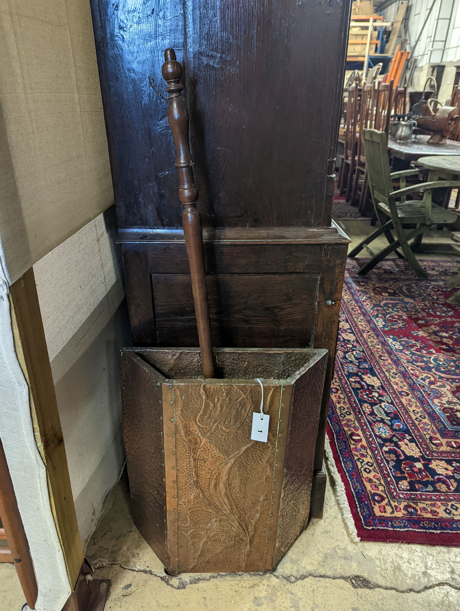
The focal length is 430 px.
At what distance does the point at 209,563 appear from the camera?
1.28m

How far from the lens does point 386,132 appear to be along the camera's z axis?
4777 mm

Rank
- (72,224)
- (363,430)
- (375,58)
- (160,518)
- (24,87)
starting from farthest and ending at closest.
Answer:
(375,58) → (363,430) → (160,518) → (72,224) → (24,87)

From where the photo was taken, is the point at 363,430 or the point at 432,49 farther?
the point at 432,49

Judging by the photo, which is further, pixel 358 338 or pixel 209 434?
pixel 358 338

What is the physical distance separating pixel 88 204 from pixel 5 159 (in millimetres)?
377

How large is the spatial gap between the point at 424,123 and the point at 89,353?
14.7 feet

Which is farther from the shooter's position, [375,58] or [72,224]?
[375,58]

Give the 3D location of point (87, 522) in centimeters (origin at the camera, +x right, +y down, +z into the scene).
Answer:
(-46, 70, 137)

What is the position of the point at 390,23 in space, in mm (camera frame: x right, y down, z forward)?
(3414, -5995, 9062)

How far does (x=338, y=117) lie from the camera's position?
42.6 inches

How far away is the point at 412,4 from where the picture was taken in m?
8.60

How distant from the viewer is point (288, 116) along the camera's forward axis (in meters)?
1.08

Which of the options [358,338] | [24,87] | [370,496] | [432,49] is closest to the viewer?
[24,87]

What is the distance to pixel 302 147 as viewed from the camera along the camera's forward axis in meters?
1.11

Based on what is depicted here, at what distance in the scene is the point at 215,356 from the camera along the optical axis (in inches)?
48.7

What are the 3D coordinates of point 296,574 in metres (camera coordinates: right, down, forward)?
(0.21, 0.83, 1.32)

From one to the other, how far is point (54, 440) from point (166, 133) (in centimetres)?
79

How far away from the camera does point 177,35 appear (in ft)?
3.29

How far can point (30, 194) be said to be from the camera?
830 mm

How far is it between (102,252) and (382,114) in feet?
14.1

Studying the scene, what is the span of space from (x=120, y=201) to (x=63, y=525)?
819 millimetres

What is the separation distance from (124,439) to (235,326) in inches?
19.0
